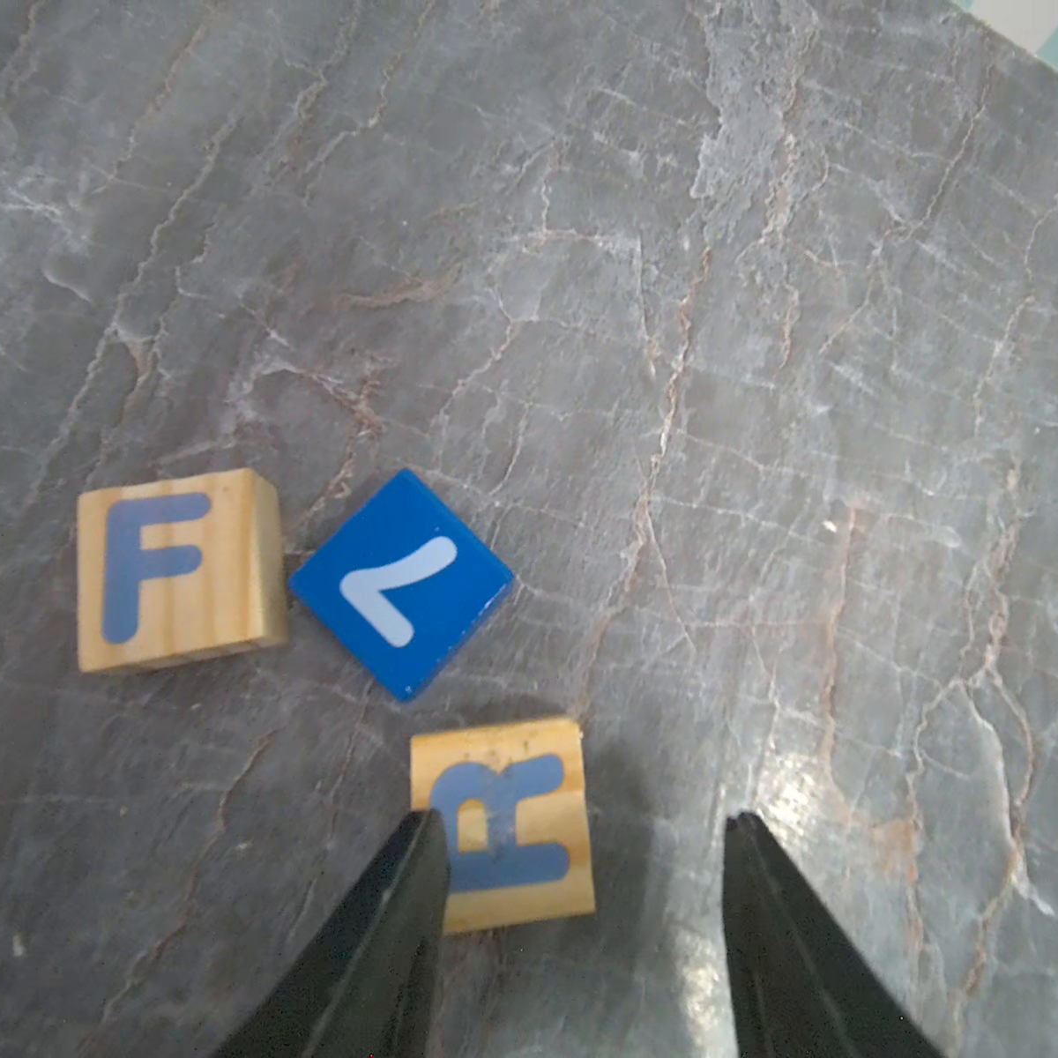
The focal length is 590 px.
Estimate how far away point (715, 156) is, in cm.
16.1
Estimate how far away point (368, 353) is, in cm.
13.4
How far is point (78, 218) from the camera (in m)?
0.133
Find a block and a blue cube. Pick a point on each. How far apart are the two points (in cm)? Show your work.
Block: pixel (180, 545), depth ≈ 10.5 cm
Blue cube: pixel (404, 582), depth ≈ 10.8 cm
Gap in the image plane ≈ 4.0 cm
Depth gap = 10.8 - 10.5 = 0.3 cm
Total distance = sqrt(gap in the image plane^2 + depth gap^2) = sqrt(4.0^2 + 0.3^2) = 4.0 cm
